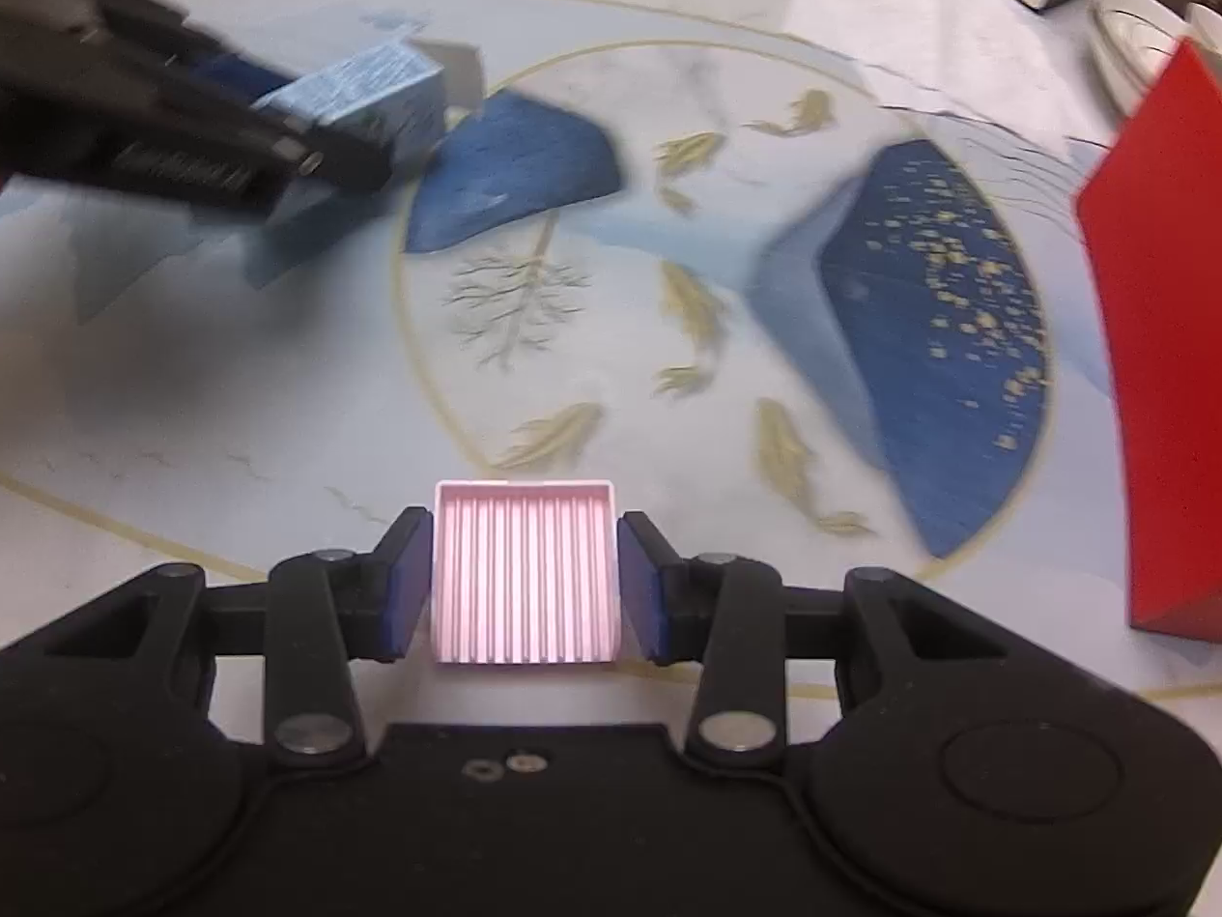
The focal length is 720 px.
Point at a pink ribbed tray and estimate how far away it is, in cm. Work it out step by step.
Location: (525, 585)
Endpoints: (525, 483), (525, 663)
Size in the image = 663 - 483 = 180 px
Actual size ~ 3.9 cm
Depth = focal length * actual size / size in the image = 720 * 3.9 / 180 = 15.6 cm
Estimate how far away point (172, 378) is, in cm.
20.7
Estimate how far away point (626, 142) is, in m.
0.265
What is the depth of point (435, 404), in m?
0.205
